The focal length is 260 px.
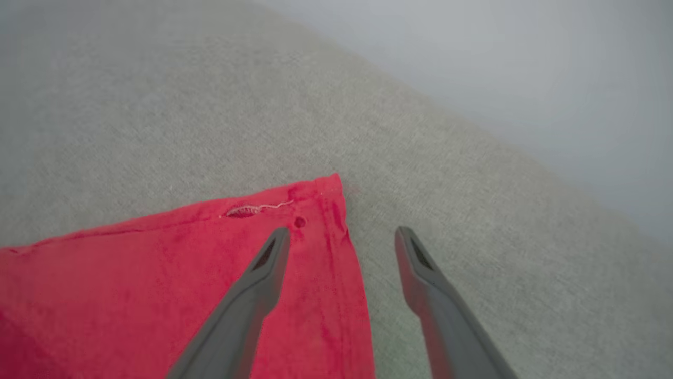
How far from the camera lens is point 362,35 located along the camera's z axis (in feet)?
1.223

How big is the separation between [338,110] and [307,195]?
90 millimetres

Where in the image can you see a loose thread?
(258, 209)

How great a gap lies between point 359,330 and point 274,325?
5.0cm

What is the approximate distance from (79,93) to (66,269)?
0.541 feet

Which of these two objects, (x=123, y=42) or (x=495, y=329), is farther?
(x=123, y=42)

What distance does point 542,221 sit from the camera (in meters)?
0.197

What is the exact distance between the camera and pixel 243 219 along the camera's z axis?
0.584 feet

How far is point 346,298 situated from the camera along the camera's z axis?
158 millimetres

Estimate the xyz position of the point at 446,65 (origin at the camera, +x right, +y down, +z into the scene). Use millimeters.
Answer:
(144, -161, 339)

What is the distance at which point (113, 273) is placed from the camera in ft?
0.548

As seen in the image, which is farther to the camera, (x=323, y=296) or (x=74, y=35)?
(x=74, y=35)

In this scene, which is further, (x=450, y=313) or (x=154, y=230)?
(x=154, y=230)

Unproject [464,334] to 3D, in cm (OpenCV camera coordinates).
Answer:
(3.0, 3.4, 6.1)

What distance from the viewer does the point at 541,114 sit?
1.030 ft

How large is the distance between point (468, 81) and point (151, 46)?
0.369m

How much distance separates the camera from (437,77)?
0.360 m

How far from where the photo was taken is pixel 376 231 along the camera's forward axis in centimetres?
18.2
